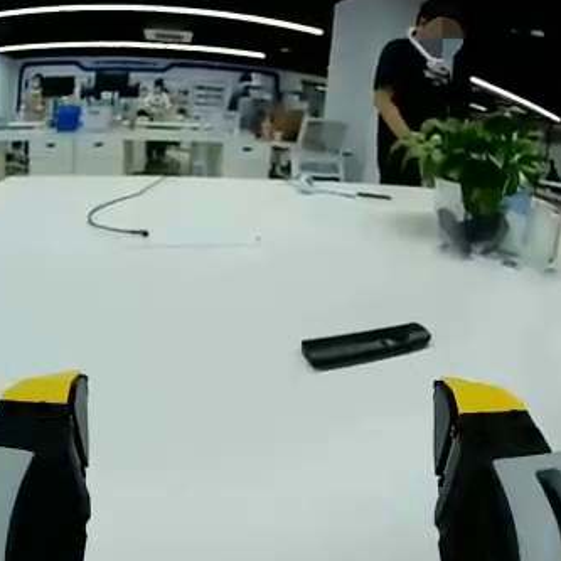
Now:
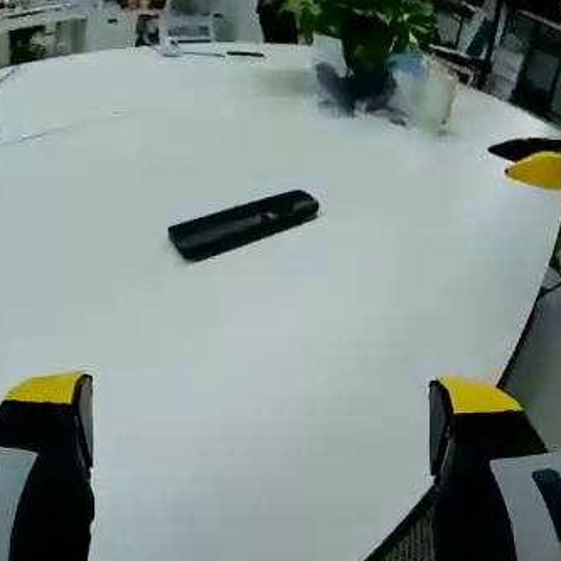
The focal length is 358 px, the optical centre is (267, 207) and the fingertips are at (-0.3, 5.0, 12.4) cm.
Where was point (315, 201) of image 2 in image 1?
[428, 333]
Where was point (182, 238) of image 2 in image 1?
[313, 351]
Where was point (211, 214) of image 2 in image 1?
[339, 335]
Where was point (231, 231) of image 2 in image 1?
[355, 351]
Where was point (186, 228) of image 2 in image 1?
[317, 343]
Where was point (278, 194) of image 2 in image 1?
[397, 325]
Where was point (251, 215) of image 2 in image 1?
[372, 339]
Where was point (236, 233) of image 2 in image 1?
[359, 353]
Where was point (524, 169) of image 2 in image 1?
out of view
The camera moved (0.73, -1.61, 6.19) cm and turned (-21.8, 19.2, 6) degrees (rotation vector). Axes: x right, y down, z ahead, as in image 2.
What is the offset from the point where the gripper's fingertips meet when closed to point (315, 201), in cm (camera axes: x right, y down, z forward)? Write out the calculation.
Same point in image 1: (428, 333)
Lens distortion: too large to triangulate
Estimated depth ≈ 36.2 cm
Right of the camera = (x − centre x) × depth ÷ focal length = (315 − 267) × 36.2 ÷ 358 = 4.9 cm
Down from the camera = (y − centre y) × depth ÷ focal length = (201 − 207) × 36.2 ÷ 358 = -0.6 cm
Offset = (right, down, depth) − fingertips = (4.9, -0.6, 36.2) − (-0.3, 5.0, 12.4) = (5.2, -5.6, 23.8) cm
Between the fingers? no
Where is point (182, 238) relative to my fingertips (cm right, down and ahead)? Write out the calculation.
Same point in image 1: (313, 351)
Lens distortion: too large to triangulate
Estimated depth ≈ 28.8 cm
Right of the camera = (x − centre x) × depth ÷ focal length = (182 − 267) × 28.8 ÷ 358 = -6.8 cm
Down from the camera = (y − centre y) × depth ÷ focal length = (238 − 207) × 28.8 ÷ 358 = 2.5 cm
Offset = (right, down, depth) − fingertips = (-6.8, 2.5, 28.8) − (-0.3, 5.0, 12.4) = (-6.5, -2.5, 16.4) cm
Between the fingers? no
